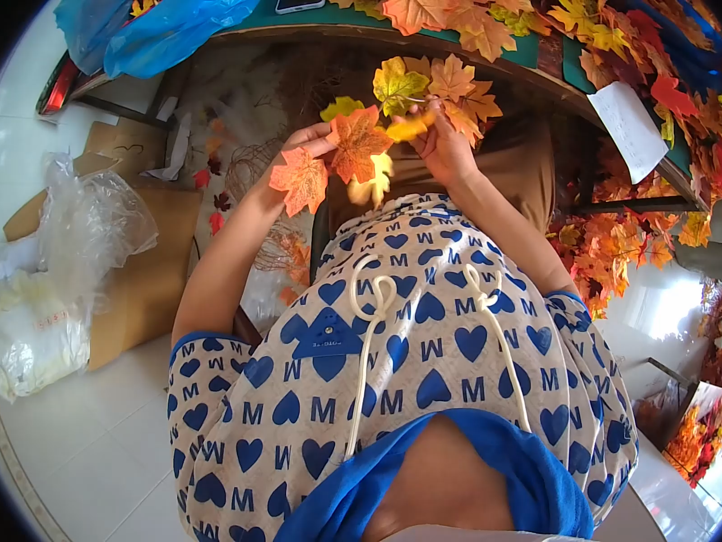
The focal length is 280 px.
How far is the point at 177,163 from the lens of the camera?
3.699ft

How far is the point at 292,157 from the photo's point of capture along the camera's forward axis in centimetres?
27.7

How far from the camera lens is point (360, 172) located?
0.981 ft

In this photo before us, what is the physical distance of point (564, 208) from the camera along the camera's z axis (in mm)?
822

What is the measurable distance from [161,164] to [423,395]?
1654mm

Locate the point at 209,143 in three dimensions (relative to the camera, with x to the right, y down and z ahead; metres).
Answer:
(-0.727, -0.605, 1.082)

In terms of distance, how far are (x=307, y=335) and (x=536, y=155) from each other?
0.546 m

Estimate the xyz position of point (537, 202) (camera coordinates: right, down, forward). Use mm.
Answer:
(328, -130, 434)

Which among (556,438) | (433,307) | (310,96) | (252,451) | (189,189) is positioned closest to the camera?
(556,438)

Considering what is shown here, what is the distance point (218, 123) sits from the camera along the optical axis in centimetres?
103.1

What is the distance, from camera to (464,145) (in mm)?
324

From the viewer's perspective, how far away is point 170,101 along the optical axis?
109.5 cm

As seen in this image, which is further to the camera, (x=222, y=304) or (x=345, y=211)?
(x=345, y=211)

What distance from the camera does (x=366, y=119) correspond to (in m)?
0.284

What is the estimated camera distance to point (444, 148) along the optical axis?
12.93 inches

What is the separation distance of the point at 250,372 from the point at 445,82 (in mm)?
415

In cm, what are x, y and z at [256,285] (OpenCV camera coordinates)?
(-41.6, 5.4, 104.9)

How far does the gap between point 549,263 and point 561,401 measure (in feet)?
0.722

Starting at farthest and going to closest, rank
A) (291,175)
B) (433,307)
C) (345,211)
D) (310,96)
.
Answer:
1. (310,96)
2. (345,211)
3. (291,175)
4. (433,307)

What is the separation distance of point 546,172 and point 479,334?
453 mm

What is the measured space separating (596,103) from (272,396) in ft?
1.662

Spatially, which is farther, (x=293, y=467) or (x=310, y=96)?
(x=310, y=96)

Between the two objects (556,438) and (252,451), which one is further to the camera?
(252,451)
